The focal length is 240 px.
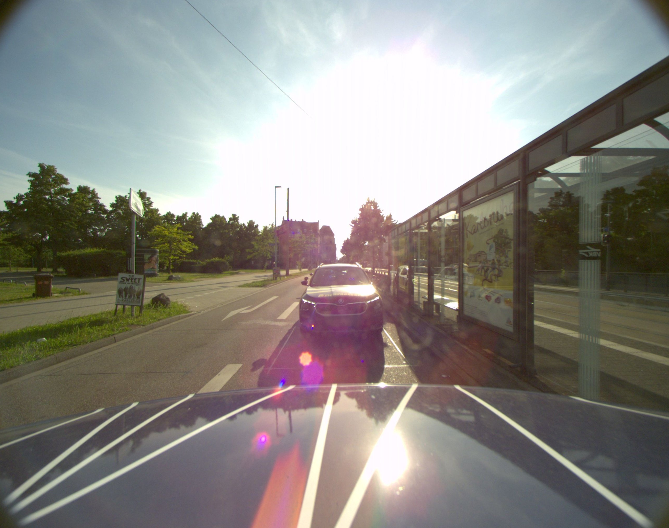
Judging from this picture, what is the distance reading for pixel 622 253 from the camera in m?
21.4

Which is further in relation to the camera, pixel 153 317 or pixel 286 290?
pixel 286 290

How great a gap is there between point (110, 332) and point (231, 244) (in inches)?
2069

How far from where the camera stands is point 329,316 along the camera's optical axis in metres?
4.37

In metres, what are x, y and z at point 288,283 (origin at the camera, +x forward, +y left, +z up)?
(19.44, 3.77, -1.65)

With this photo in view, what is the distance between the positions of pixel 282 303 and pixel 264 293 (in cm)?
395

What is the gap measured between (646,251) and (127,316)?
33.3m

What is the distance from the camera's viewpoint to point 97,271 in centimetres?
2242

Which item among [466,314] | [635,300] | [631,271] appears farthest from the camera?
[631,271]

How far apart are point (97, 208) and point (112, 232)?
18.2 feet

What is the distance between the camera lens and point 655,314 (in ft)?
26.4

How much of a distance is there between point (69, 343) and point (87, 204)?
42.8 meters

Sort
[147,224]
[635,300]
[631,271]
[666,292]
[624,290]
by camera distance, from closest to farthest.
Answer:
[635,300], [666,292], [624,290], [631,271], [147,224]

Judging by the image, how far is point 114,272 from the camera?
23.6 metres

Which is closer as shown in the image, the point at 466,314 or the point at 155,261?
the point at 466,314

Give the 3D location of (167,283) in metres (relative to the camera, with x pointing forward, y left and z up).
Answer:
(16.94, 11.81, -1.39)

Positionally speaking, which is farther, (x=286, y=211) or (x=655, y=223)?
(x=286, y=211)

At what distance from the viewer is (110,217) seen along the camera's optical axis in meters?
41.2

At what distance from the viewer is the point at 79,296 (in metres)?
10.4

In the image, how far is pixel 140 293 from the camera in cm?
644

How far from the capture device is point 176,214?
45.1 meters

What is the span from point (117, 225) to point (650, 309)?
54.7m

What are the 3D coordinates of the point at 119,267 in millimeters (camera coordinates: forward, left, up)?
(23791, 21372, -341)
